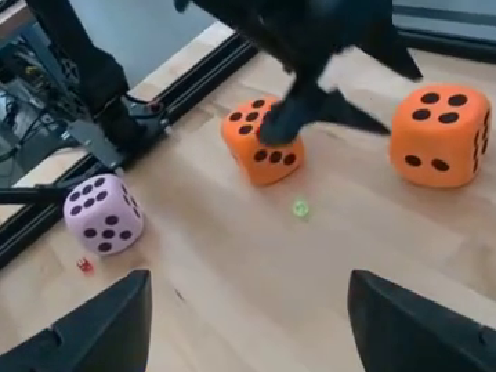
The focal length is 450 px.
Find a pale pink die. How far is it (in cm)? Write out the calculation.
Location: (100, 209)
Opposite edges: (82, 185), (124, 248)
Size in pixels = √((124 − 82)² + (248 − 185)²) = 76 px
Actual size ≈ 10.1 cm
Depth = focal length × actual size / size in pixels = 450 × 10.1 / 76 = 59.8 cm
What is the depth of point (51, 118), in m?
2.267
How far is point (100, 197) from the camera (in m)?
0.575
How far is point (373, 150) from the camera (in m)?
0.550
